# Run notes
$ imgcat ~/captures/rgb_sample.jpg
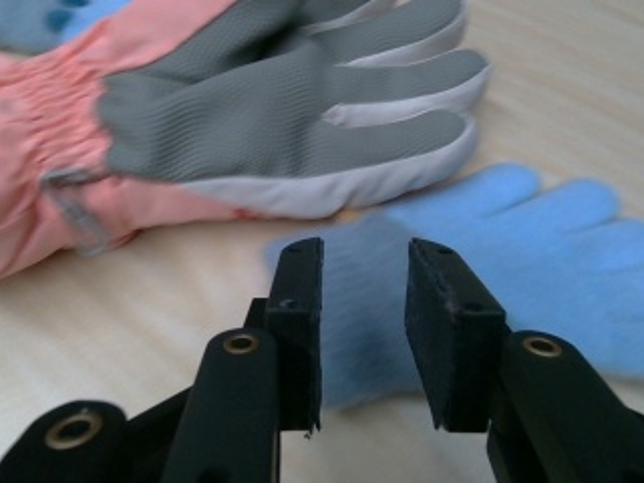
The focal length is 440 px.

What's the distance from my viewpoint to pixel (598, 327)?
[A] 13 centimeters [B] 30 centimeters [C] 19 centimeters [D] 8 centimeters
A

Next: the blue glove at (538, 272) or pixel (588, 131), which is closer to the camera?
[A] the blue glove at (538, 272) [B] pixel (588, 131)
A

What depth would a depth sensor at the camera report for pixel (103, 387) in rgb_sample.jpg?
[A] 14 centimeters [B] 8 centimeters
A

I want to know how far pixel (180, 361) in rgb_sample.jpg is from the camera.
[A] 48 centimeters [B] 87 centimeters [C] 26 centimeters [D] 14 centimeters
D

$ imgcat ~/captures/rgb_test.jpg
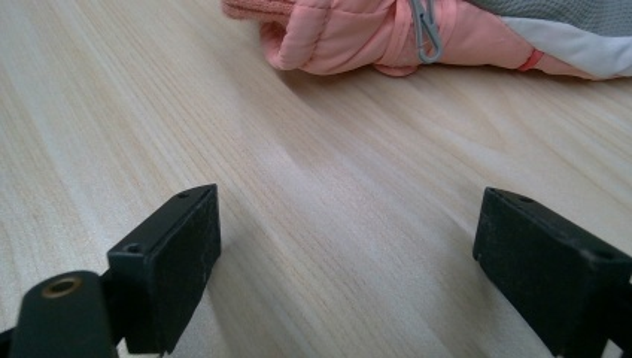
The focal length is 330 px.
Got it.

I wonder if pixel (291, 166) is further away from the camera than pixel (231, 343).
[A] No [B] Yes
B

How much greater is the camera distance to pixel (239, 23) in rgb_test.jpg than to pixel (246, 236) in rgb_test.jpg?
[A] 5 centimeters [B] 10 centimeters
A

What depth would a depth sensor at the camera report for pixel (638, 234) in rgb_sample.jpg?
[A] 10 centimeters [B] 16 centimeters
B

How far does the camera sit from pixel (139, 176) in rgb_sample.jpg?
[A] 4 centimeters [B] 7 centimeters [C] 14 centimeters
C

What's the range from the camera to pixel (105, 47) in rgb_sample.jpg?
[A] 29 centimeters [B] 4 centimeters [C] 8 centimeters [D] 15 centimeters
D

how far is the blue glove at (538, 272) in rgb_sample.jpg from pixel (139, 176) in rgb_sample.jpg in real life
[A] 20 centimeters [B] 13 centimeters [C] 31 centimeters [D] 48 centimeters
B

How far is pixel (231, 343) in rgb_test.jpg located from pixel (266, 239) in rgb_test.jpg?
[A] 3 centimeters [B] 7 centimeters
A

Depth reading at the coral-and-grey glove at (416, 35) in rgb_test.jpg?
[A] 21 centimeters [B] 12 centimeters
B

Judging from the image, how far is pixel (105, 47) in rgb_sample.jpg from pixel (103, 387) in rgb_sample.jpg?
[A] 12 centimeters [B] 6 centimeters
A

